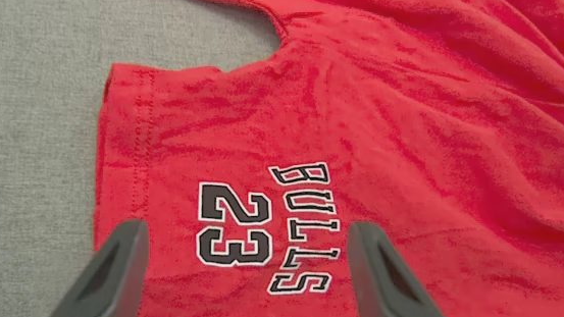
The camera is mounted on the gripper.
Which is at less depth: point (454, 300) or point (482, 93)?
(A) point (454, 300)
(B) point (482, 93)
A
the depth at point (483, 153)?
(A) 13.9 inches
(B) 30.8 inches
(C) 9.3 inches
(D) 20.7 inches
C
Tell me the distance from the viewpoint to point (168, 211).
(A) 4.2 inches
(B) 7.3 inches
B
